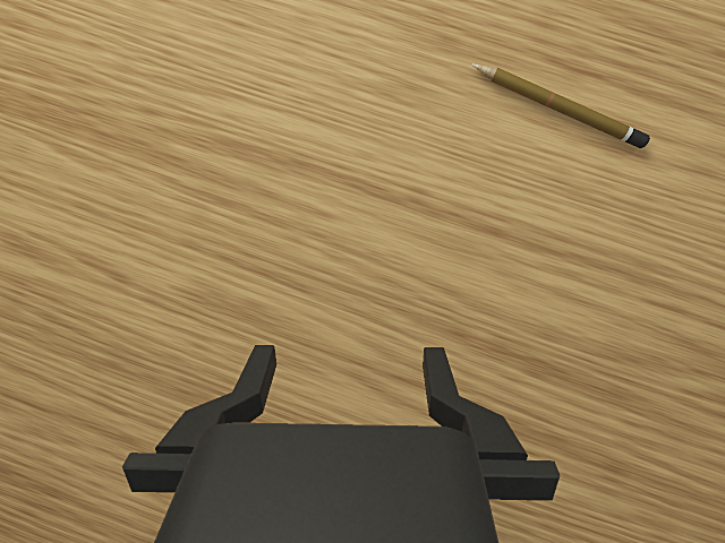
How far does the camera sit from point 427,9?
Maybe 246 millimetres.
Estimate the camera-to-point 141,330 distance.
Depth: 264 millimetres.
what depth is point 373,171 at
Around 251 millimetres.
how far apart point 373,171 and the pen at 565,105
Around 104 millimetres, point to point.
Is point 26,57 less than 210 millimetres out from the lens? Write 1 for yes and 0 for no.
0
